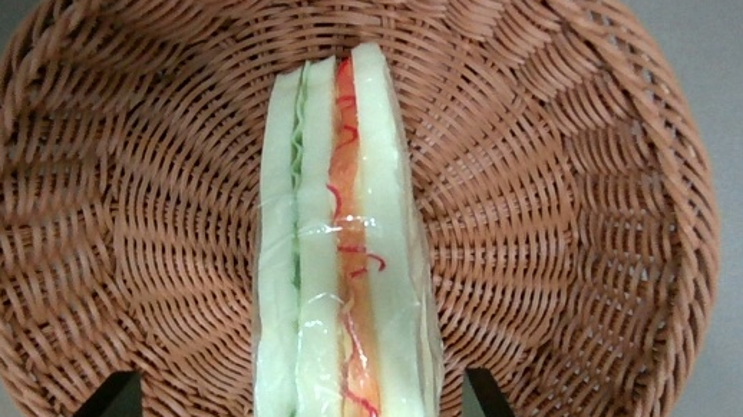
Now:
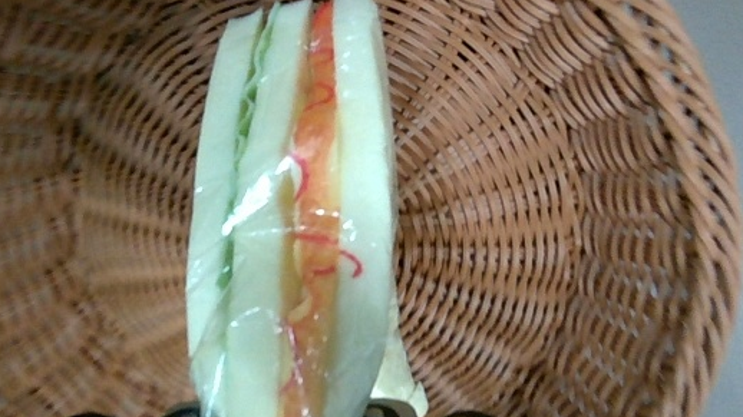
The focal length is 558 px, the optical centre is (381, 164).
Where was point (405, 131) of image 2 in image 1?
[418, 148]
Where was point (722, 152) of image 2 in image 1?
[698, 157]
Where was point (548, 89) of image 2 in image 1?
[543, 103]
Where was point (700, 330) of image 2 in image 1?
[686, 307]
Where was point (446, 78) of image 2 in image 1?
[452, 98]
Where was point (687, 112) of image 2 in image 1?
[667, 124]
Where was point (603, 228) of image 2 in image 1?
[597, 222]
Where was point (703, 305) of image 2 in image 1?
[688, 287]
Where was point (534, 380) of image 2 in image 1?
[542, 359]
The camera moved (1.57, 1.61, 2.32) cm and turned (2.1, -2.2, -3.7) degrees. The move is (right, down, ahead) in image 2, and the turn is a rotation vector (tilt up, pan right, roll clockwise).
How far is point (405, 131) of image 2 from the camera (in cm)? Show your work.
Match in image 1: (418, 148)
Lens distortion: small
Without the rotation = (418, 148) rotated by (-2.1, 2.2, 3.7) degrees = (440, 172)
Parallax in y = 172 − 131 = 41 px
Pixels from centre = 172 − 164 = 8 px
Depth = (focal length × move down − pixels from centre × move ahead) / parallax = (558 × 1.61 − 8 × 2.32) / 41 = (898.38 − 18.56) / 41 = 879.82 / 41 = 21.5 cm
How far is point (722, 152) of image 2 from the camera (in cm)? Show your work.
Match in image 1: (698, 157)
Lens distortion: small
Without the rotation = (698, 157) rotated by (-2.1, 2.2, 3.7) degrees = (726, 199)
Parallax in y = 199 − 152 = 47 px
Pixels from centre = 199 − 164 = 35 px
Depth = (focal length × move down − pixels from centre × move ahead) / parallax = (558 × 1.61 − 35 × 2.32) / 47 = (898.38 − 81.2) / 47 = 817.18 / 47 = 17.4 cm
